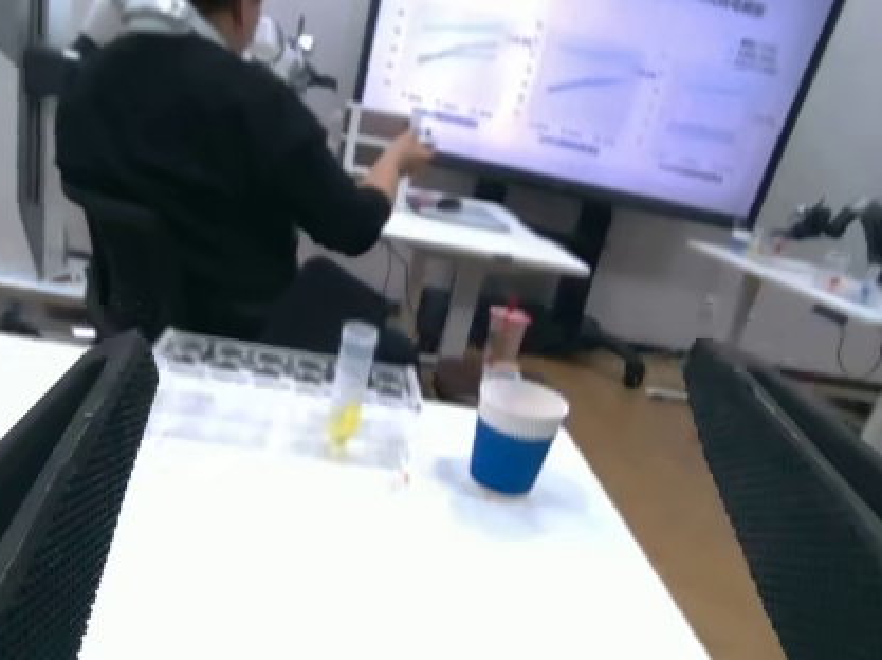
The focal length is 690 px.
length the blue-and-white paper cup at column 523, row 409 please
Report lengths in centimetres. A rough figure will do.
10 centimetres.
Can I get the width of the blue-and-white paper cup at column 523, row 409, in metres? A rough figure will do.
0.06 metres.
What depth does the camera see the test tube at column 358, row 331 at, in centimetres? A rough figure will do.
60 centimetres.
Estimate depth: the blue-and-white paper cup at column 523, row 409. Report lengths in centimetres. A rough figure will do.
60 centimetres.
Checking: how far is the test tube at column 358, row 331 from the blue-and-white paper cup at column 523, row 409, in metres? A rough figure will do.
0.16 metres.
